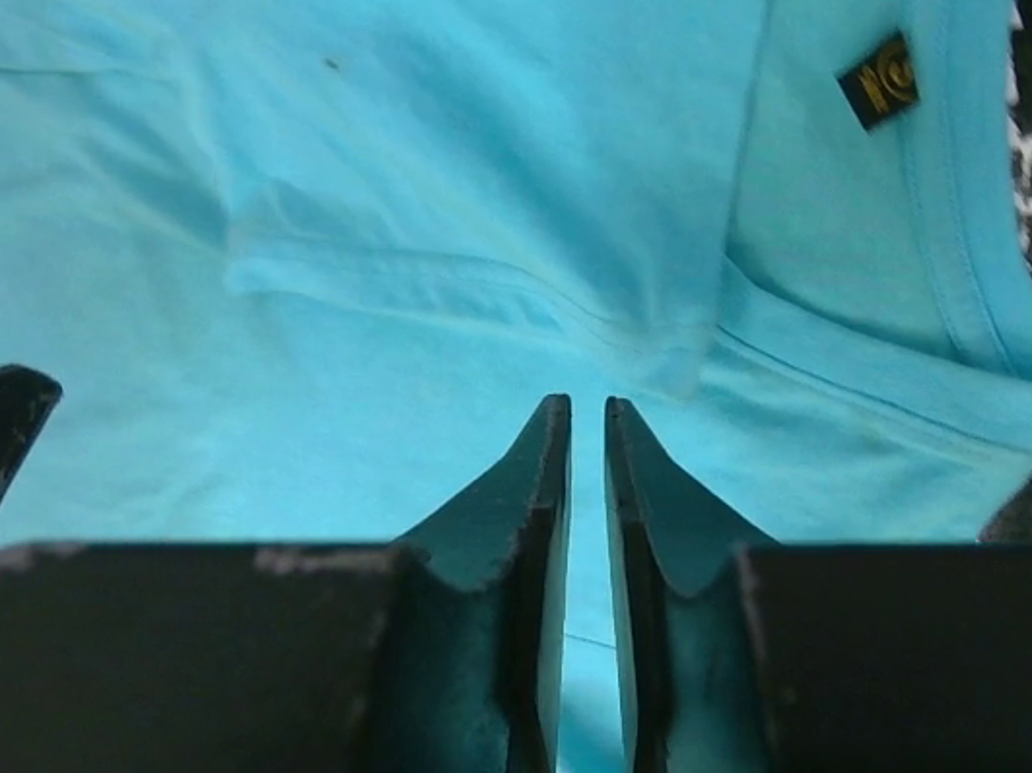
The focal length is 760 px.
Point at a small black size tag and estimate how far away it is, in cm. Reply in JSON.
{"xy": [879, 86], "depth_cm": 17.4}
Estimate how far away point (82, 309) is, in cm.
29.9
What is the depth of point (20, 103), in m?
0.276
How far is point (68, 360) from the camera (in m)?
0.313
